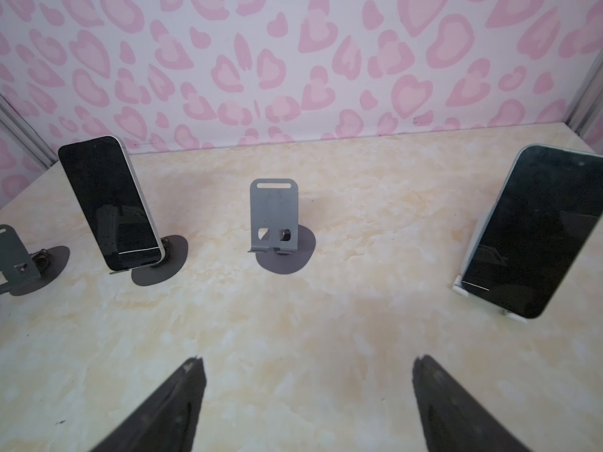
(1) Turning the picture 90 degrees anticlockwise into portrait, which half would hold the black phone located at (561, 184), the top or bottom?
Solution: top
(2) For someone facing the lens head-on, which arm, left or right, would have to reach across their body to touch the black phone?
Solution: right
